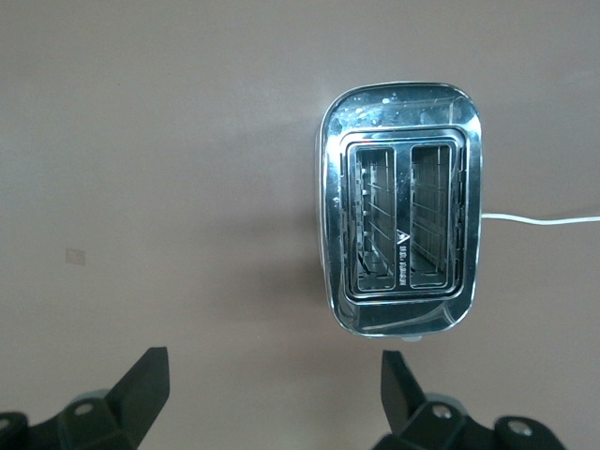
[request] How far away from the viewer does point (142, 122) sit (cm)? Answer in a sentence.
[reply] I'd estimate 51 centimeters.
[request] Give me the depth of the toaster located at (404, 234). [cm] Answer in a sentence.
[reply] Its depth is about 35 centimeters.
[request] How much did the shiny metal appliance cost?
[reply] Can't tell from the photo.
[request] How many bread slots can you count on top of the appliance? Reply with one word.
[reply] Two
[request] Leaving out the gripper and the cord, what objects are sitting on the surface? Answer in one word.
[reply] Toaster
